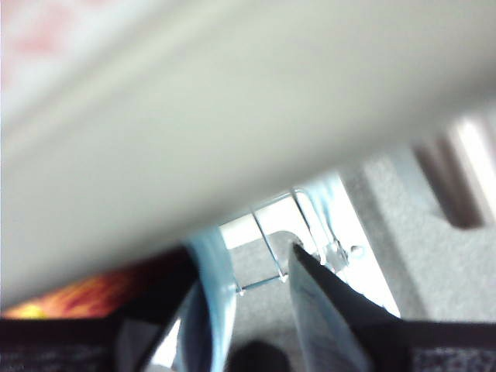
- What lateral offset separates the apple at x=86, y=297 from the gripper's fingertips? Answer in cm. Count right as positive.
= -5.4
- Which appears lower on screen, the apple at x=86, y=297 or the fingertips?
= the apple at x=86, y=297
